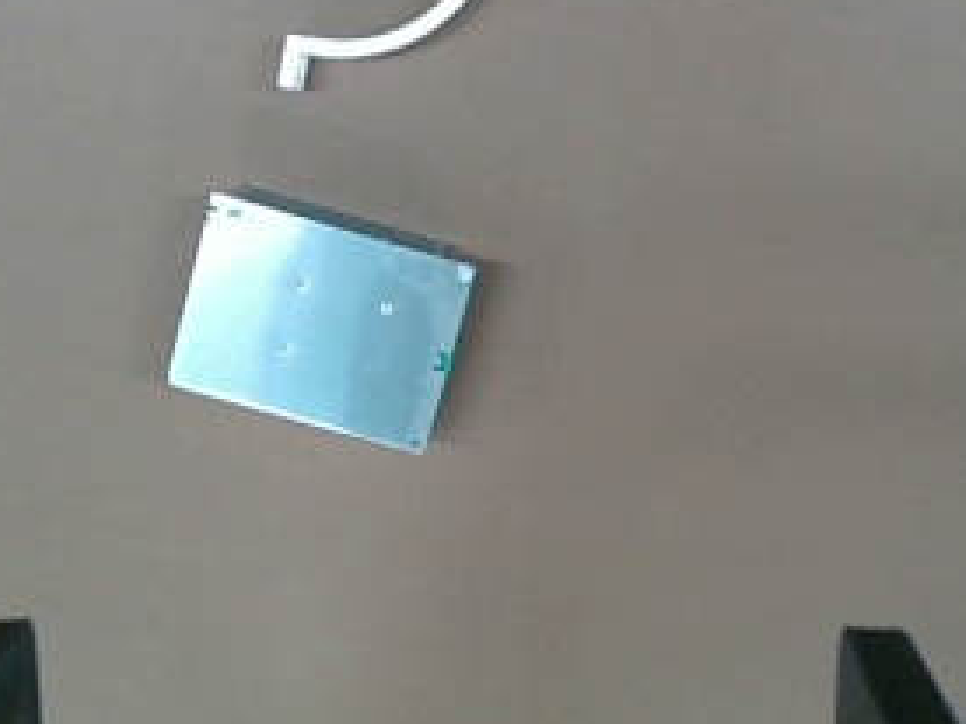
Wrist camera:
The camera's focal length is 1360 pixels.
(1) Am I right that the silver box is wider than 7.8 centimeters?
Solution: yes
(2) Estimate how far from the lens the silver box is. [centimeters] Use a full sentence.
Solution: The distance between the lens and the silver box is 65 centimeters.
